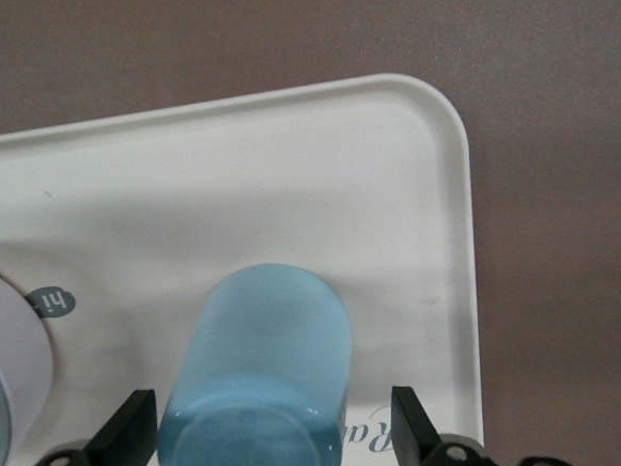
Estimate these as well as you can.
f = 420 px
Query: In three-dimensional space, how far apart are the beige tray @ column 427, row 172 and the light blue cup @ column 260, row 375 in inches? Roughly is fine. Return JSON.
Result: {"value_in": 4}
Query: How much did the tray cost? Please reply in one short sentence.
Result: I can't tell the tray's price from the photo.
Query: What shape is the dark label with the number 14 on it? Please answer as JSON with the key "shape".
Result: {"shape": "oval"}
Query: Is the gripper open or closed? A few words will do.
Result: It's open.
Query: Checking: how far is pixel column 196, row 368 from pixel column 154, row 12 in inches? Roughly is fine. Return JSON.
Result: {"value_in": 6}
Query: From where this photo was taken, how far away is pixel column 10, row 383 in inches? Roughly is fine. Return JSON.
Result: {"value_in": 6}
